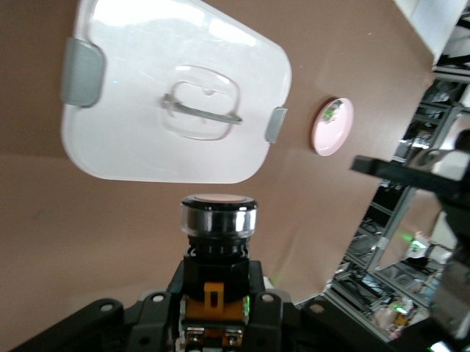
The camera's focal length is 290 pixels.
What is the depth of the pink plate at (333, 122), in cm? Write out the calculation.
Real size ~ 17.9 cm
Opposite edges: (321, 155), (342, 98)
Size in the image = sqrt((342 - 321)**2 + (155 - 98)**2) = 61 px
Distance = focal length * real size / size in the image = 290 * 17.9 / 61 = 85.1 cm
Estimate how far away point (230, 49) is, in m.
0.39
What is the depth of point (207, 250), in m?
0.12
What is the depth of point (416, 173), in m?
0.24
